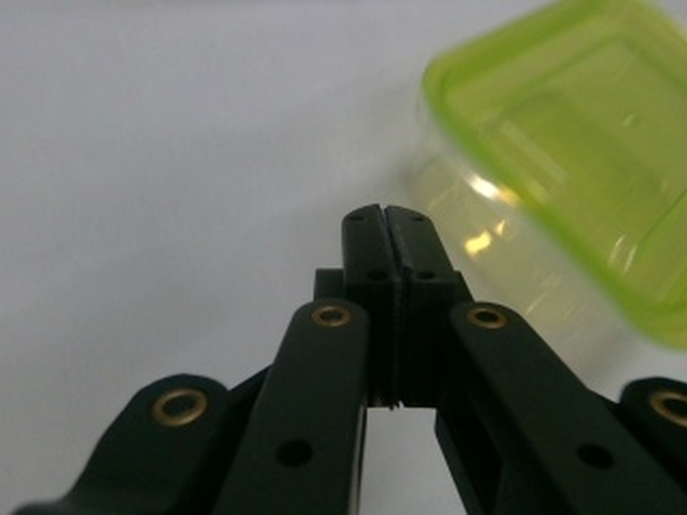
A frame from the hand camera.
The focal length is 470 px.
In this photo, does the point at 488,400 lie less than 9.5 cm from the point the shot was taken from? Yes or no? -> yes
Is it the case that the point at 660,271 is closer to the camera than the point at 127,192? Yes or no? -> no
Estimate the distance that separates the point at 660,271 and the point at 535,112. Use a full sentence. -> The point at 535,112 lies at a distance from the point at 660,271 of about 8.0 cm.
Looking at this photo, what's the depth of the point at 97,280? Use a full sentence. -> The distance from the camera to the point at 97,280 comes out to 12.9 cm.
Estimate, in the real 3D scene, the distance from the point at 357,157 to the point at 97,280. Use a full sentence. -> The actual distance between the point at 357,157 and the point at 97,280 is close to 9.7 cm.
